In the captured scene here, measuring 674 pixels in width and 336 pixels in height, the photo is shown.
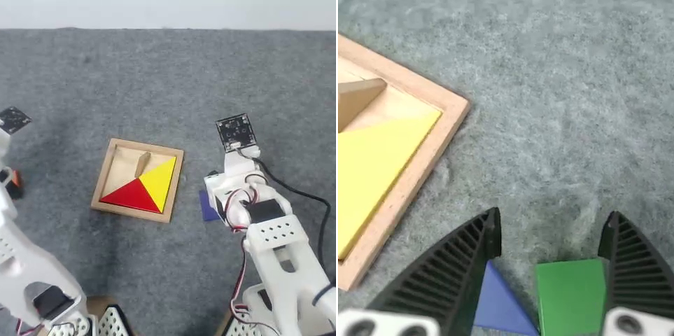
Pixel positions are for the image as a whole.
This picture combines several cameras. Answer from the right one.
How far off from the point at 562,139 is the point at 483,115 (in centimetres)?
5.3

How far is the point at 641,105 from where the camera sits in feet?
0.665

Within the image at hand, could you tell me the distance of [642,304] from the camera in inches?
3.39

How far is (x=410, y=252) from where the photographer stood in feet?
0.618

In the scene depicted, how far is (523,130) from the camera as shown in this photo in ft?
0.663

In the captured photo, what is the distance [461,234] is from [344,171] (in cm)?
11.6

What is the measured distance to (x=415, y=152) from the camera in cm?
19.5

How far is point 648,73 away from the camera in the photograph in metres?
0.208

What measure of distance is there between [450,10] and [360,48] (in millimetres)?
67

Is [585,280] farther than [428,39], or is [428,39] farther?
[428,39]

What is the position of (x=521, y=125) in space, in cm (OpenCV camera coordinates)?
(1.0, -2.7, 20.3)

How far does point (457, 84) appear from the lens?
0.694 feet

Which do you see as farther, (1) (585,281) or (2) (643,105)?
(2) (643,105)

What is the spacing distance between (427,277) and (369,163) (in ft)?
0.406

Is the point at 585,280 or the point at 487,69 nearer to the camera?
the point at 585,280

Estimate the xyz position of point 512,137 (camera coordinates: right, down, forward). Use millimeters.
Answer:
(4, -19, 201)

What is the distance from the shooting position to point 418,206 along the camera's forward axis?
19.4cm
